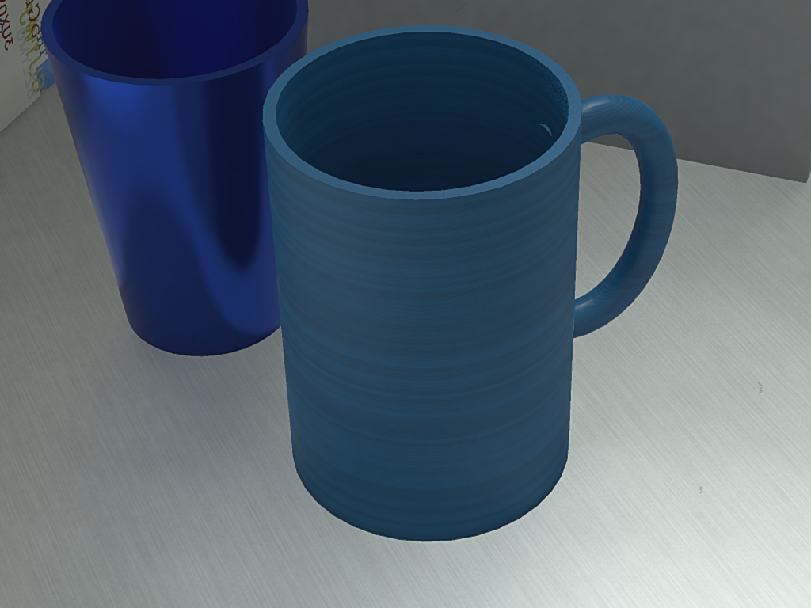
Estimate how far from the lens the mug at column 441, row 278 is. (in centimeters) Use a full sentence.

The camera sees the mug at column 441, row 278 at a depth of 41.1cm.

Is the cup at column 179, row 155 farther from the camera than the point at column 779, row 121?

no

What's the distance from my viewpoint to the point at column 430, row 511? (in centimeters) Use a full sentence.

The range from the camera to the point at column 430, row 511 is 45.7cm.

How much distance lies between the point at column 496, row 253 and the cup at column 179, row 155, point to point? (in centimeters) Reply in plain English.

Straight-line distance, the point at column 496, row 253 to the cup at column 179, row 155: 10.1cm.

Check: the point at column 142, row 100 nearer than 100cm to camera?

yes

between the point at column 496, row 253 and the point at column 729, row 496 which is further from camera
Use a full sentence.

Comparing the point at column 496, row 253 with the point at column 729, row 496, the object at greater depth is the point at column 729, row 496.

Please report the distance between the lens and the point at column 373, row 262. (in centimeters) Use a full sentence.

In camera coordinates, the point at column 373, row 262 has a depth of 41.1cm.

